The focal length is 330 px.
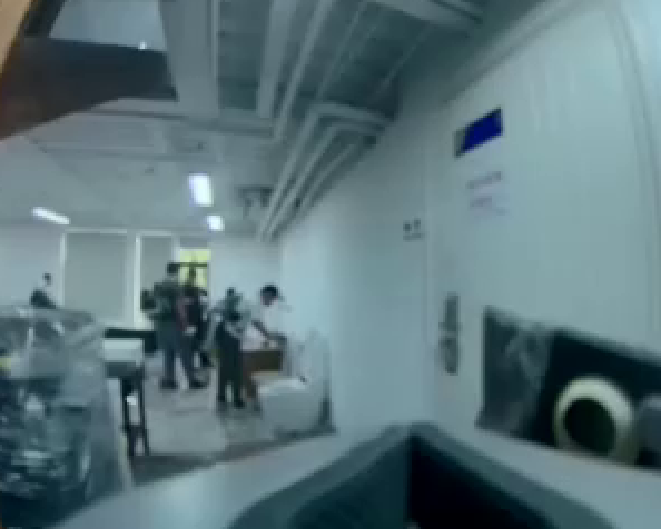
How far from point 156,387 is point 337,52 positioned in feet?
15.711

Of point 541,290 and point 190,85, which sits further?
point 190,85

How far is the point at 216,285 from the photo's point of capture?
490.6 centimetres

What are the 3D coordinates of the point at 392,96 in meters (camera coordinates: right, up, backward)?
(0.368, 1.086, -1.986)

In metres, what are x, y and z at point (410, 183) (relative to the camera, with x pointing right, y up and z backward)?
(0.422, 0.443, -1.734)

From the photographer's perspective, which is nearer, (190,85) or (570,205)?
(570,205)

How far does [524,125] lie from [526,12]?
464 mm

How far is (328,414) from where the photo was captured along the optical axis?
3261mm

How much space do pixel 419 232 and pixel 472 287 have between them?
509 mm

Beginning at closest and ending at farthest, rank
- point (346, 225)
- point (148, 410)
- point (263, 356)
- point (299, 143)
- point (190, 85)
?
1. point (190, 85)
2. point (299, 143)
3. point (346, 225)
4. point (148, 410)
5. point (263, 356)

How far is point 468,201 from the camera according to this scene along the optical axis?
4.007 ft

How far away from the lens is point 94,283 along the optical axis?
5.104m

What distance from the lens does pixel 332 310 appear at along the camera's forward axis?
10.219ft

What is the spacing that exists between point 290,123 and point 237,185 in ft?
5.915

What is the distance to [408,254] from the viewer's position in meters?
1.723

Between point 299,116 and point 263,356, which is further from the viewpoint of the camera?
point 263,356

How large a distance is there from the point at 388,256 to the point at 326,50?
4.241 ft

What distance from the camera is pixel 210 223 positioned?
4787mm

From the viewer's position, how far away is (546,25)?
817mm

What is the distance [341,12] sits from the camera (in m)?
1.479

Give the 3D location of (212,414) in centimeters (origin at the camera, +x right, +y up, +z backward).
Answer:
(-136.9, -167.0, -362.5)

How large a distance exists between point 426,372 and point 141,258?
508.7 cm

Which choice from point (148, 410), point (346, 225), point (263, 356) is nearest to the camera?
point (346, 225)
